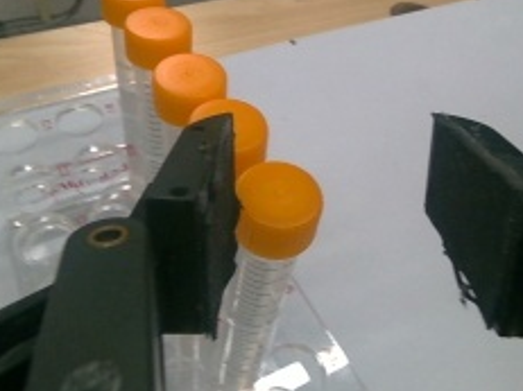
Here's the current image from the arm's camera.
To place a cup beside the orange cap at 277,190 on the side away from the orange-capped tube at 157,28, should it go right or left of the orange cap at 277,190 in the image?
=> right
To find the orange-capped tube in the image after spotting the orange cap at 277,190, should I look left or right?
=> left
